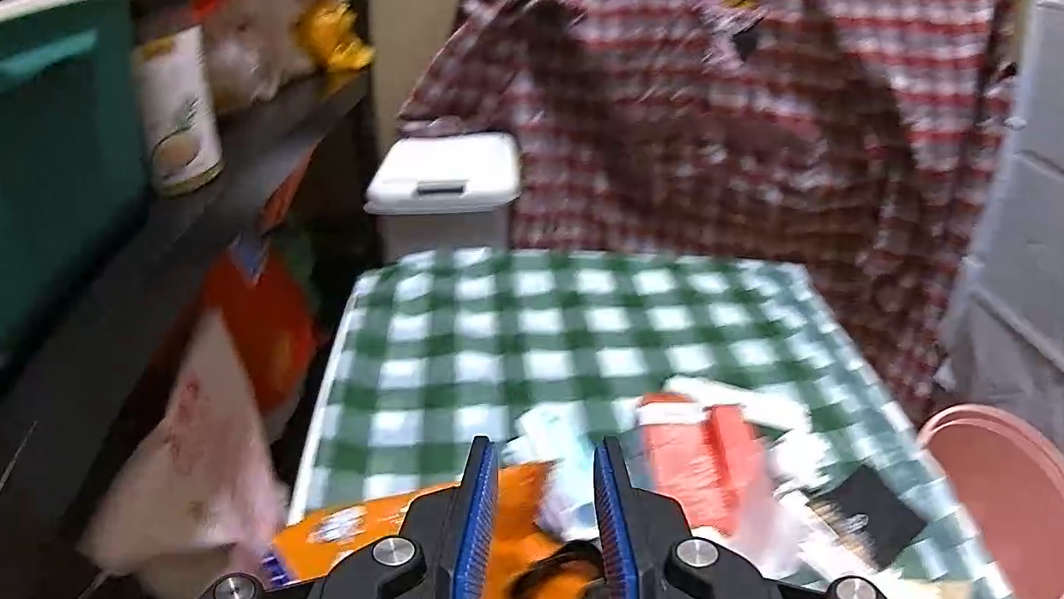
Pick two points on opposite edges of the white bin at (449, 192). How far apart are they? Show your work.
Actual span ≈ 19.4 cm
Edge pixels: (366, 202), (519, 191)
Span in the image = √((519 - 366)² + (202 - 191)²) = 153 px
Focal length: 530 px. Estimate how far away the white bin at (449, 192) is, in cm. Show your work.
Distance = focal length · actual span / span in the image = 530 · 19.4 / 153 = 67.2 cm
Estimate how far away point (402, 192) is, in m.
0.621
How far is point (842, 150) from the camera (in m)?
0.630
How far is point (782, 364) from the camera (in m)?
0.428
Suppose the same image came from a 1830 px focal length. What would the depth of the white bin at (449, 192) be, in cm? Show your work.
Distance = focal length · actual span / span in the image = 1830 · 19.4 / 153 = 232.0 cm
